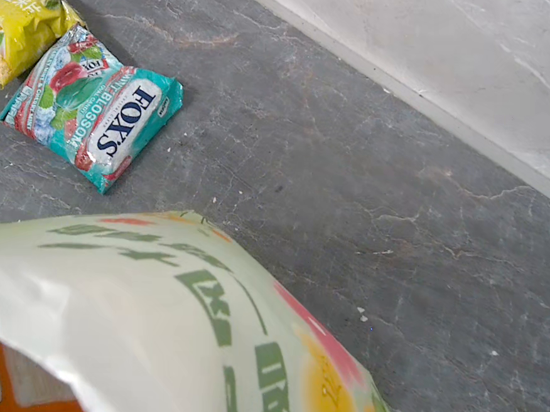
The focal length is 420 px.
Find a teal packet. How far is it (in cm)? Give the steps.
Position in the image: (91, 106)
Edge pixels: (38, 64), (147, 143)
Span in pixels = sqrt((147 - 38)^2 + (143 - 64)^2) = 135 px
True span ≈ 13.9 cm
Distance = focal length * true span / span in pixels = 420 * 13.9 / 135 = 43.2 cm
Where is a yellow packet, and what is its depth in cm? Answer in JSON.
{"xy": [24, 17], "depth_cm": 43.4}
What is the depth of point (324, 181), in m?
0.412
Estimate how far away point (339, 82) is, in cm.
46.1
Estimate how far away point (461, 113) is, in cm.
44.3
